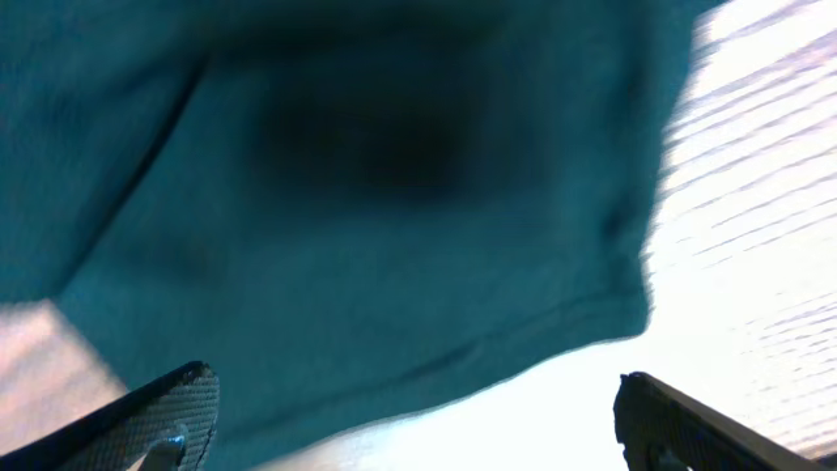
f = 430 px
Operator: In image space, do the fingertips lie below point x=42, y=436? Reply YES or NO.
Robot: NO.
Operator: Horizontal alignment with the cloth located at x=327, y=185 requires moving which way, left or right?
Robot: Left.
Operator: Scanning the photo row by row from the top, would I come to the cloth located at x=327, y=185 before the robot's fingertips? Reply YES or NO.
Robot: YES.
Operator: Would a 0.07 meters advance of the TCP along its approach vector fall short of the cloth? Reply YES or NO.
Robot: NO.
